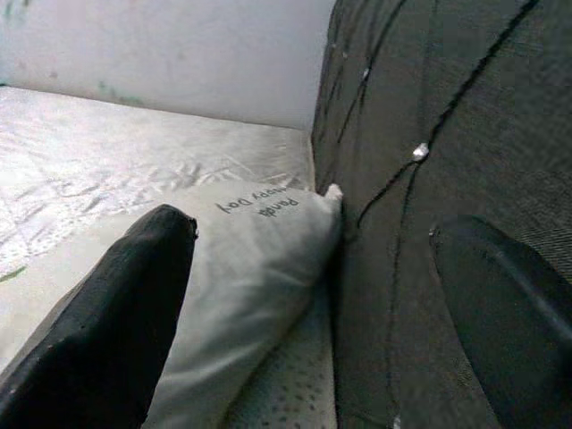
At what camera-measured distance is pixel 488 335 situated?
3.03 inches

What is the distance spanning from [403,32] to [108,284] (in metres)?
0.440

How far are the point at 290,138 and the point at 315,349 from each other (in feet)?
2.937

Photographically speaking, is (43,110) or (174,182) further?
(43,110)

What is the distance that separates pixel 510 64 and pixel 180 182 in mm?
819

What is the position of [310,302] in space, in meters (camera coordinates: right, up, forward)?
(0.042, -0.146, 0.580)

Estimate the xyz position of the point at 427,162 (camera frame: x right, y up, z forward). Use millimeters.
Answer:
(115, 39, 293)

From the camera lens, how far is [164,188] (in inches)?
35.18

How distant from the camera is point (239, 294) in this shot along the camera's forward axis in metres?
0.413

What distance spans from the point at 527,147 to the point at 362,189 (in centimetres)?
30.8

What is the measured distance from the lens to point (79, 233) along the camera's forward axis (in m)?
0.481

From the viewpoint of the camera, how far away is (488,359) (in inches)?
3.05

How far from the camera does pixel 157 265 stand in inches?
2.94

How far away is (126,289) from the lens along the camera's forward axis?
0.213 feet

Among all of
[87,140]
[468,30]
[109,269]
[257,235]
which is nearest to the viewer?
[109,269]

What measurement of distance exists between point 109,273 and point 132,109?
1467 mm

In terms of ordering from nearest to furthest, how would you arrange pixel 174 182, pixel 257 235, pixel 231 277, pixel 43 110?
pixel 231 277 < pixel 257 235 < pixel 174 182 < pixel 43 110

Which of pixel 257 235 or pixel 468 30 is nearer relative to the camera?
pixel 468 30

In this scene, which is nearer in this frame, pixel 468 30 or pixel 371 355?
pixel 468 30

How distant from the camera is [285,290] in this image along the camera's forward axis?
1.548 ft

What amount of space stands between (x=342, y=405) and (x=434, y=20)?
1.375ft

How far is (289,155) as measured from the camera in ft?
3.810

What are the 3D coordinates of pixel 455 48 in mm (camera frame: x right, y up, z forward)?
(130, 123, 278)
